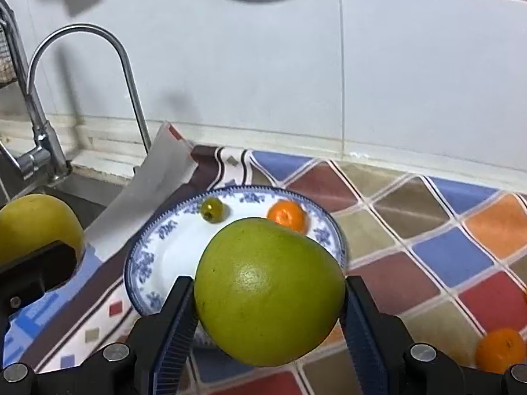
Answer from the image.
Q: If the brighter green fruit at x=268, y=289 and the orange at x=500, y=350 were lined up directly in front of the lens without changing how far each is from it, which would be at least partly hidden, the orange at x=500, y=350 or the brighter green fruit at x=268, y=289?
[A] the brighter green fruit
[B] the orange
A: B
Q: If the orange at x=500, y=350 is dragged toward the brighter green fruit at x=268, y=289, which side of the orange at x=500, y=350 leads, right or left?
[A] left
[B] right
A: A
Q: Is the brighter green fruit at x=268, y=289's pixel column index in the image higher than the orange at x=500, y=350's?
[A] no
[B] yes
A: A
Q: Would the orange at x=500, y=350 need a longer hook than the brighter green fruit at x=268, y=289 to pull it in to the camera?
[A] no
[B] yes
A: B
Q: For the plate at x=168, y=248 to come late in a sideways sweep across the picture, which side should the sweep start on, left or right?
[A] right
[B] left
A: A
